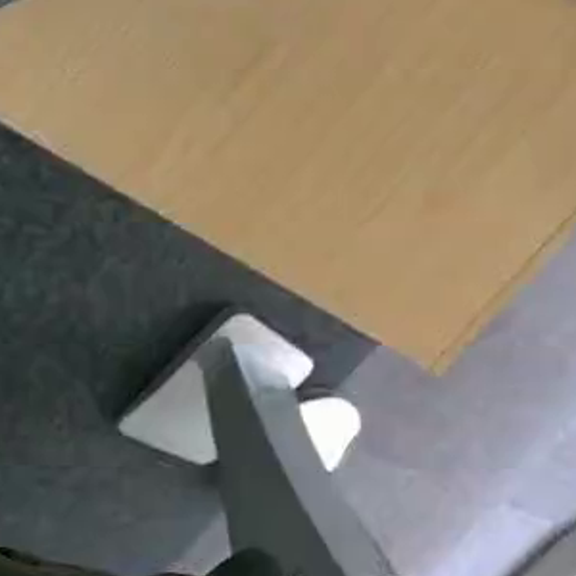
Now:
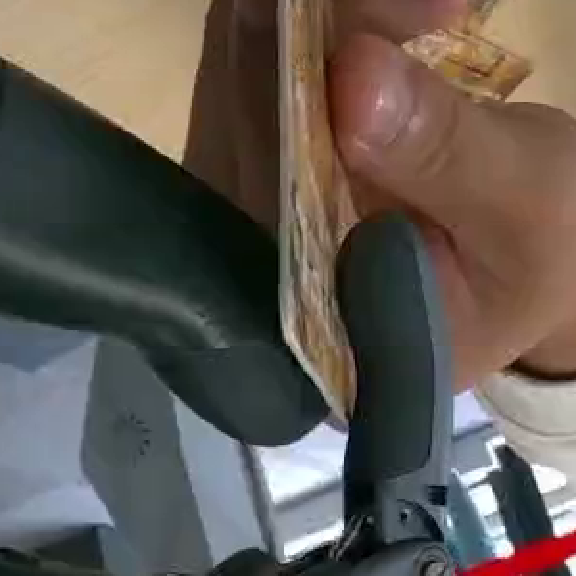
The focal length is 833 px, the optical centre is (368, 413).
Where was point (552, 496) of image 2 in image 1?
out of view
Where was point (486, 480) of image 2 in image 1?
out of view
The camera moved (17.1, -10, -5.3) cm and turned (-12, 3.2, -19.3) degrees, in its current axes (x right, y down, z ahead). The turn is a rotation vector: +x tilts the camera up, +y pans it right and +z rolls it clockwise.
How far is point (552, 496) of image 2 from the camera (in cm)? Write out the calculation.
In image 1: out of view, so can't triangulate
Estimated depth ~ 426.6 cm
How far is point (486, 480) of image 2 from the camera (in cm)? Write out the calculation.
In image 1: out of view, so can't triangulate
Estimated depth ~ 441.1 cm
